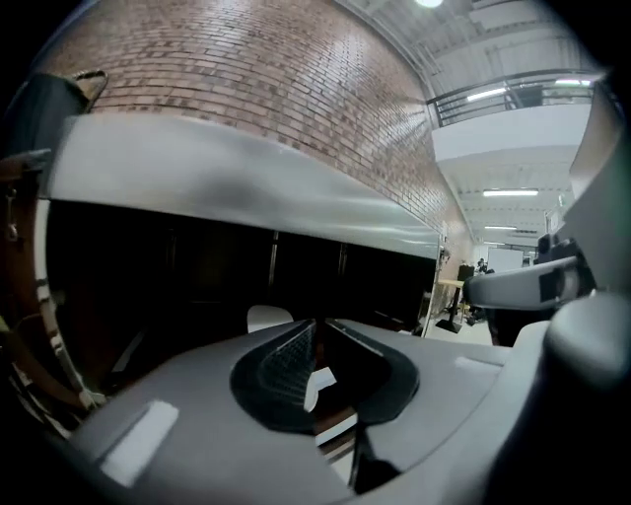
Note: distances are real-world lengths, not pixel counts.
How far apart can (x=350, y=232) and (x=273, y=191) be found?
101 mm

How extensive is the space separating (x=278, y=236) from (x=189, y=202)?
0.47m

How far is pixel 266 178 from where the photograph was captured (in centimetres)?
11.8

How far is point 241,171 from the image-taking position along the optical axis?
0.11 metres

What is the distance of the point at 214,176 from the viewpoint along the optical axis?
0.316ft

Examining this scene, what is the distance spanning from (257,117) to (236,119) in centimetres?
10.2

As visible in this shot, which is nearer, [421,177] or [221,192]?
[221,192]

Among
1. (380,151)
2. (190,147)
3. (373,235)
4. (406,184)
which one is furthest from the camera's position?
(406,184)

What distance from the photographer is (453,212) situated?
2421 mm

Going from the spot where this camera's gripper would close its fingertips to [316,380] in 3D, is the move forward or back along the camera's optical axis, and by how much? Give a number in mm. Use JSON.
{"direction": "forward", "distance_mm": 99}

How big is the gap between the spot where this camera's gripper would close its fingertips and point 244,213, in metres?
0.11

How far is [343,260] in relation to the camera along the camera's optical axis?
2.431 ft

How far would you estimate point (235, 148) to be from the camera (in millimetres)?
100

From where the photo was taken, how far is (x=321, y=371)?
8.90 inches

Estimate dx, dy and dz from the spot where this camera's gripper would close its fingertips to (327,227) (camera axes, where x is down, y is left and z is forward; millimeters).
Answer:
(-77, -5, 49)

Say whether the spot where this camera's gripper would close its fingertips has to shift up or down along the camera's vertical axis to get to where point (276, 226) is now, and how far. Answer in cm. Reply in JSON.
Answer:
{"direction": "up", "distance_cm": 7.3}

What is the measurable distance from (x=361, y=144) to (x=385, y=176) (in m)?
0.32

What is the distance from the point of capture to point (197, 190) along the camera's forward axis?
0.09 meters

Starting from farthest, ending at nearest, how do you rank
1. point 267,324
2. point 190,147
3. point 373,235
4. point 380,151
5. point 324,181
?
point 380,151
point 267,324
point 373,235
point 324,181
point 190,147

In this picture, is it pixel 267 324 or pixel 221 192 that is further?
pixel 267 324

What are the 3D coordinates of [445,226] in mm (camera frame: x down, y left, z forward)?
(-381, -2184, 2039)

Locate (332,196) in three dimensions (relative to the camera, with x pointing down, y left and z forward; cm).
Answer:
(-5.7, -1.9, 15.7)

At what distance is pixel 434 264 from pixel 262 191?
1.670 ft

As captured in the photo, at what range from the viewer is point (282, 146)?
12.0 centimetres

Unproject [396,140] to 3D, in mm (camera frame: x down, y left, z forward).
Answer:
(-1027, -766, 1123)

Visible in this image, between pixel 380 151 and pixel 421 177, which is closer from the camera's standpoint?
pixel 380 151

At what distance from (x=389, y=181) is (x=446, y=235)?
199.0 cm
